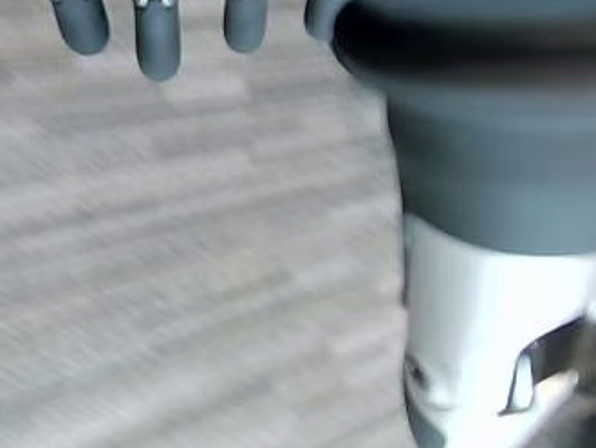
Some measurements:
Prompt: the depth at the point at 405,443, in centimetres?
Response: 90.2 centimetres

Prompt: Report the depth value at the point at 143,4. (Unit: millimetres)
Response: 148 millimetres

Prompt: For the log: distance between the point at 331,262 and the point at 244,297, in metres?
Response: 0.146 metres

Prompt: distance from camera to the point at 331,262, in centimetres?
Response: 78.2 centimetres

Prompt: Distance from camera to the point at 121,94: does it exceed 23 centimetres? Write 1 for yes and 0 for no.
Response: 1

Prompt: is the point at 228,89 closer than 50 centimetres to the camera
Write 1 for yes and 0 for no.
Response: 0

